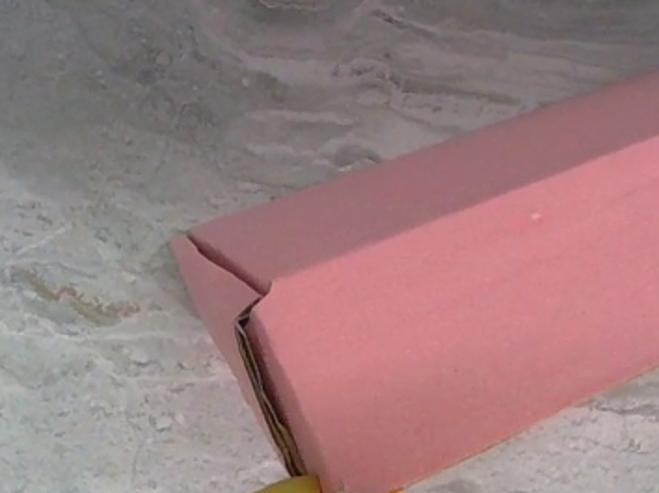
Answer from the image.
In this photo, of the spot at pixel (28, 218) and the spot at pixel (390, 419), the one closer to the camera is the spot at pixel (390, 419).
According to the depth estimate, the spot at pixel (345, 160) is 22 cm from the camera.
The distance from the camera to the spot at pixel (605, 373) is 11 cm.
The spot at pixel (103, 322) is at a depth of 21 cm.
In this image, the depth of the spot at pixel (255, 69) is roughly 21 cm.
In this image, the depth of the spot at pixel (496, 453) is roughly 25 cm.
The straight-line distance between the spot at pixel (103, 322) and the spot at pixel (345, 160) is 9 cm.
